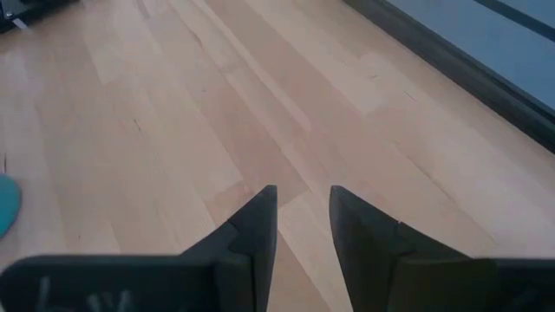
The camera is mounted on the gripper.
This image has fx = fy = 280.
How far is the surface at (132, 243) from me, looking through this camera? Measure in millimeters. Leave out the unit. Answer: 265
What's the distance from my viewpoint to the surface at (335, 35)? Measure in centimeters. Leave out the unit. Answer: 34.1
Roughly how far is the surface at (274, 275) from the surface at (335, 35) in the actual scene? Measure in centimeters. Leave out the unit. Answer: 27.8
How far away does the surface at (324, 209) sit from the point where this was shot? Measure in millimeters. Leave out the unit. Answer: 251
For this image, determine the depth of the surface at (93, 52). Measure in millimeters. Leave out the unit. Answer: 406
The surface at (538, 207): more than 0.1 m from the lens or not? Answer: yes
